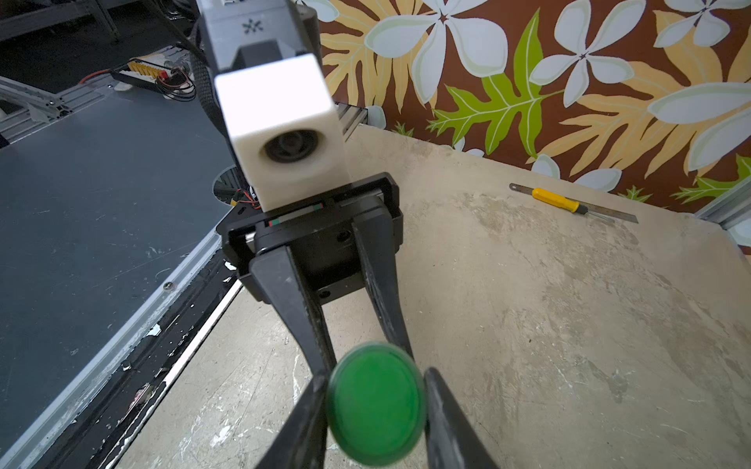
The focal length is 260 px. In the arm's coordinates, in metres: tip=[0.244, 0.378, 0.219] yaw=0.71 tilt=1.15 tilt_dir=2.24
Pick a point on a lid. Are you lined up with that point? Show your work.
Lid: pixel (375, 405)
Going straight down, the gripper lands at: (375, 384)
Gap right in the image ≈ -0.001 m
Gap up in the image ≈ -0.007 m
Image right, in the arm's axes = (cos(yaw), sin(yaw)) = (cos(0.71), sin(0.71)) = (0.758, 0.652)
Image up, in the arm's axes = (-sin(yaw), cos(yaw)) = (-0.652, 0.758)
Move = gap right · image right + gap up · image up = -0.001 · (0.758, 0.652) + (-0.007) · (-0.652, 0.758) = (0.004, -0.006) m
Target = tip + move = (0.244, 0.378) + (0.004, -0.006) = (0.248, 0.372) m
Distance to move = √(0.004² + (-0.006)²) = 0.007 m
Lined up (within 0.02 m)? 0.007 < 0.02, so yes
